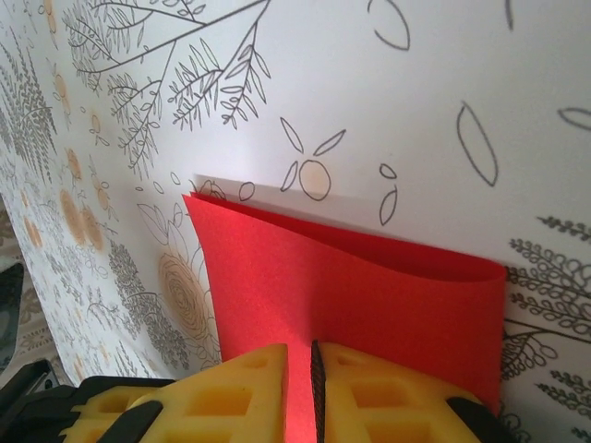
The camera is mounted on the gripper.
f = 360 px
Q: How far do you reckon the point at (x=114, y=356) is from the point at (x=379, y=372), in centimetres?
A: 28.0 centimetres
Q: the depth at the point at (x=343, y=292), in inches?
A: 3.2 inches
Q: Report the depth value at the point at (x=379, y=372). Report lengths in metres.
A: 0.072 metres
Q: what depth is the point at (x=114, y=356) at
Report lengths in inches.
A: 11.3 inches
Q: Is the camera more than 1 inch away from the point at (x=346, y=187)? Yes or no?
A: Yes
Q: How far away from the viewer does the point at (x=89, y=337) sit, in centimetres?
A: 34.0 centimetres
